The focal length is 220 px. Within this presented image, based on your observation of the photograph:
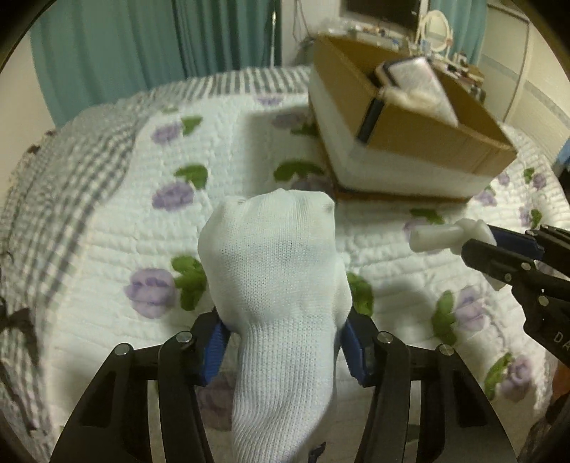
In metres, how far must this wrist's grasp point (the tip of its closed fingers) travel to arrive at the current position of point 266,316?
0.05

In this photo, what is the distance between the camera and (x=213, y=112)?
0.25 meters

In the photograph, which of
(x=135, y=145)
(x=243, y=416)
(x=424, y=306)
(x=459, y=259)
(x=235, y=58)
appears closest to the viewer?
(x=243, y=416)

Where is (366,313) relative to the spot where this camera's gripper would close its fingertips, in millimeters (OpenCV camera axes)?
(62, 20, 17)

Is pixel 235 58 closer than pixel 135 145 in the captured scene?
No

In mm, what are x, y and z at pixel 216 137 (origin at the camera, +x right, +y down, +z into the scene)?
(-78, -120, 230)

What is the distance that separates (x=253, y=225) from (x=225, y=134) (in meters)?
0.20

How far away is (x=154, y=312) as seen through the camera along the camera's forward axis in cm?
13.5

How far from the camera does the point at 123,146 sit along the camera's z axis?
0.22 m

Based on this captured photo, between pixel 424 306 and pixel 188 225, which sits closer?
pixel 424 306

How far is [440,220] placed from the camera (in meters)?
0.19

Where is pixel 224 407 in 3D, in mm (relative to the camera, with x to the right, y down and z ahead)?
(-38, 108, 107)

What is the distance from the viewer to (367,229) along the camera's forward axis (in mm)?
183

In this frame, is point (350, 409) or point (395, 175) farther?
point (395, 175)

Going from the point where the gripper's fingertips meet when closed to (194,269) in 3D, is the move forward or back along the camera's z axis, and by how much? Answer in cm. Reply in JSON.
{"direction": "forward", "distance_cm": 2.7}

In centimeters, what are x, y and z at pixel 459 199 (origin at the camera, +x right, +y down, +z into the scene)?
(21.4, -4.9, 20.0)

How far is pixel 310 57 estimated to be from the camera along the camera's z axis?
1.32 m

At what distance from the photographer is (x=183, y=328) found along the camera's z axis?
13.3cm

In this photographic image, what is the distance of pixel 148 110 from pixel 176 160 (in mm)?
197

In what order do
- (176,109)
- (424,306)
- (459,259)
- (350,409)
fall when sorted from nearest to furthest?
(350,409), (424,306), (459,259), (176,109)

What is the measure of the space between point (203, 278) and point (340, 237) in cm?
11.4

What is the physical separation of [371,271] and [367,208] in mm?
63

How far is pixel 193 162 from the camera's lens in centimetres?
21.4

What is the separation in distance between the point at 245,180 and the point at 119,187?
15.2 centimetres

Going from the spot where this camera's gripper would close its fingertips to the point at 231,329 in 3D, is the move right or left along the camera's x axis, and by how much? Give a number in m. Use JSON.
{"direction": "left", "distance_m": 0.022}

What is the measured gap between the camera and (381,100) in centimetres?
10.1

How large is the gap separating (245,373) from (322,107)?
0.747 ft
